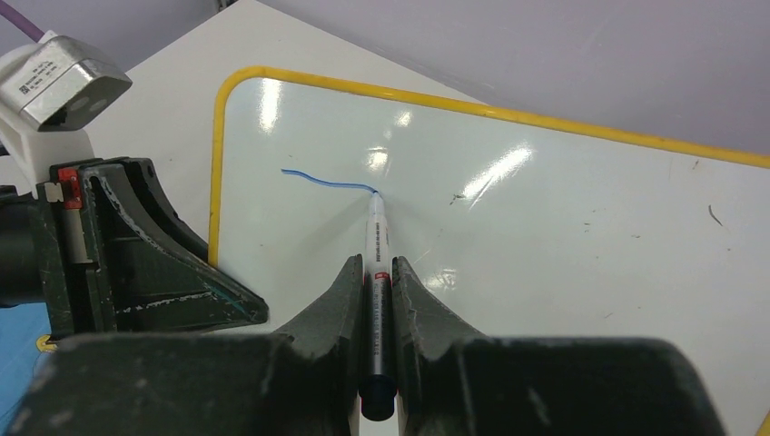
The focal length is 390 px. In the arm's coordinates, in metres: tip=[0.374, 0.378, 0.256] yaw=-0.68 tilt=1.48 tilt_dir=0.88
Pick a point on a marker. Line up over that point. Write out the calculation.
Marker: pixel (377, 272)
Spot straight below the gripper: (378, 263)
Gap right in the image: about -0.001 m
Gap up in the image: about -0.010 m
Image right, in the arm's axes = (cos(yaw), sin(yaw)) = (cos(-0.68), sin(-0.68)) = (0.778, -0.629)
Image up, in the arm's axes = (-sin(yaw), cos(yaw)) = (0.629, 0.778)
Move = gap right * image right + gap up * image up = -0.001 * (0.778, -0.629) + (-0.010) * (0.629, 0.778) = (-0.007, -0.007) m
Target = tip + move = (0.374, 0.378) + (-0.007, -0.007) = (0.367, 0.371) m
Distance to move = sqrt((-0.007)^2 + (-0.007)^2) = 0.010 m
Lined up to begin with (within 0.02 m)? 0.010 < 0.02, so yes
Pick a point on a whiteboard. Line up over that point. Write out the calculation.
Whiteboard: pixel (545, 236)
Spot straight below the gripper: (378, 263)
Gap right in the image: about 0.091 m
Gap up in the image: about 0.039 m
Image right, in the arm's axes = (cos(yaw), sin(yaw)) = (cos(-0.68), sin(-0.68)) = (0.778, -0.629)
Image up, in the arm's axes = (-sin(yaw), cos(yaw)) = (0.629, 0.778)
Move = gap right * image right + gap up * image up = 0.091 * (0.778, -0.629) + 0.039 * (0.629, 0.778) = (0.095, -0.027) m
Target = tip + move = (0.374, 0.378) + (0.095, -0.027) = (0.469, 0.351) m
Distance to move = sqrt(0.095^2 + (-0.027)^2) = 0.099 m
Lined up to begin with (within 0.02 m)? 0.099 >= 0.02, so no
